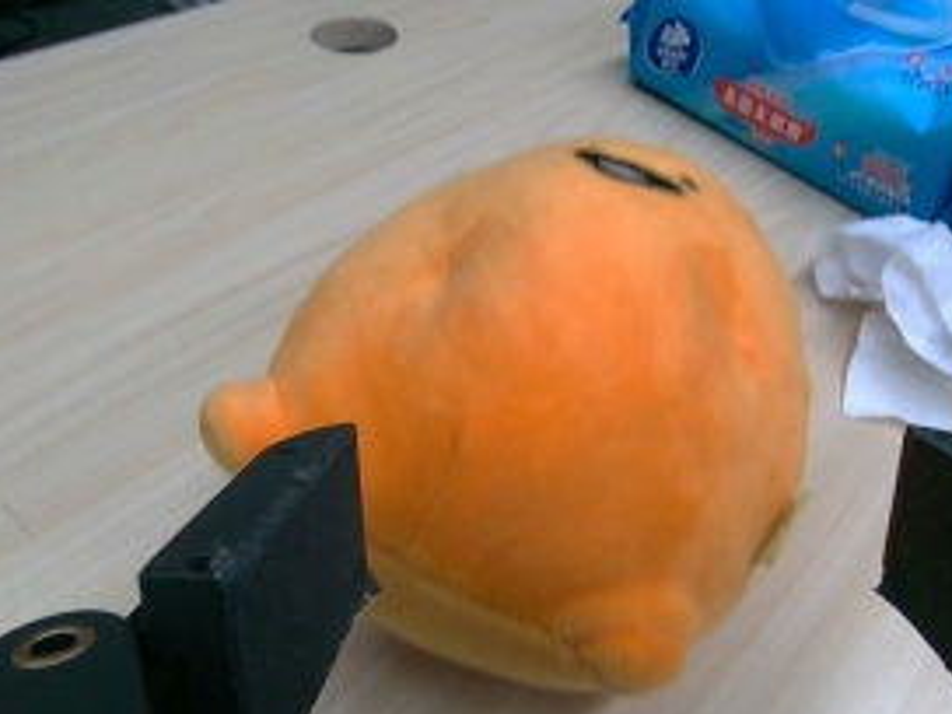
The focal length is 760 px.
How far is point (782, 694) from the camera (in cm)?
20.5
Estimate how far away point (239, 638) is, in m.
0.066
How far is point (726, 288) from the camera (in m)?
0.165
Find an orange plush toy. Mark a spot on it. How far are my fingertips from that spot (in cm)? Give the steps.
Where the fingertips would meet: at (629, 464), depth ≈ 11.2 cm
Orange plush toy: at (537, 404), depth ≈ 13.5 cm
Ahead = object depth - fingertip depth = 13.5 - 11.2 = 2.3 cm
Right of the fingertips ≈ -1.4 cm
Down from the fingertips ≈ -0.9 cm
Distance = √(ahead² + right² + down²) = √(2.3² + (-1.4)² + (-0.9)²) = 2.8 cm
